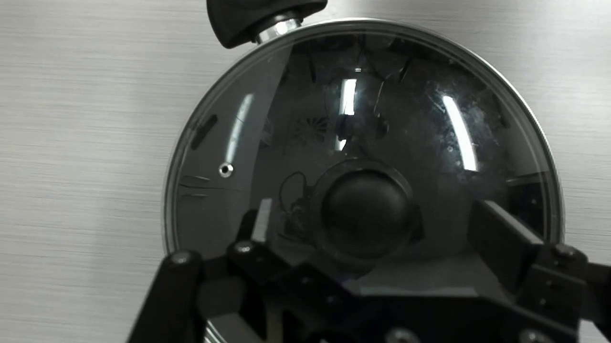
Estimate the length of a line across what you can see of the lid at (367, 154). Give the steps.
Actual size ≈ 23.4 cm
Edge pixels: (190, 117), (560, 195)
Size in pixels = √((560 - 190)² + (195 - 117)²) = 378 px
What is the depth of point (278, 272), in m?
0.100
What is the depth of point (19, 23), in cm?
36.2
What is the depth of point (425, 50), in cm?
21.8
